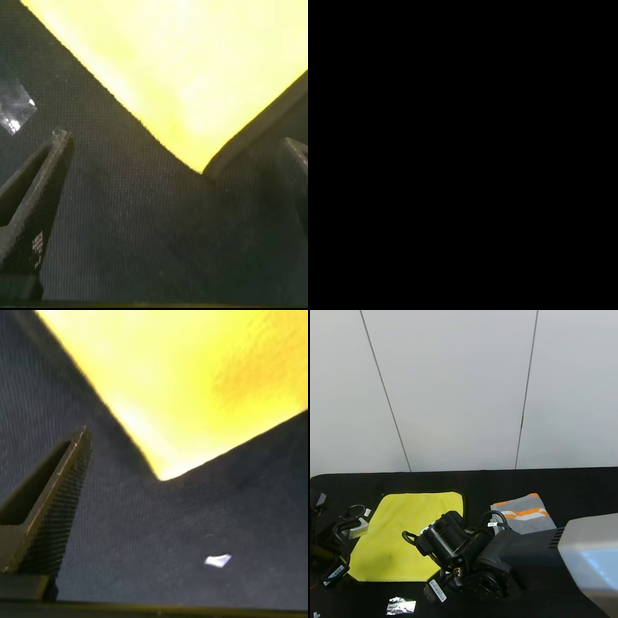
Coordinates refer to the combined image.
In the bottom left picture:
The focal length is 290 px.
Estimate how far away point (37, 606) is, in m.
0.053
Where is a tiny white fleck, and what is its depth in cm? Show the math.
Pixel: (217, 561)
Opposite edges: (204, 563), (229, 560)
Span in pixels = √((229 - 204)² + (563 - 560)²) = 25 px
True span ≈ 1.7 cm
Depth = focal length × true span / span in pixels = 290 × 1.7 / 25 = 19.7 cm
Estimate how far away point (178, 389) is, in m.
0.132
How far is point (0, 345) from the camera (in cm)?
12.8
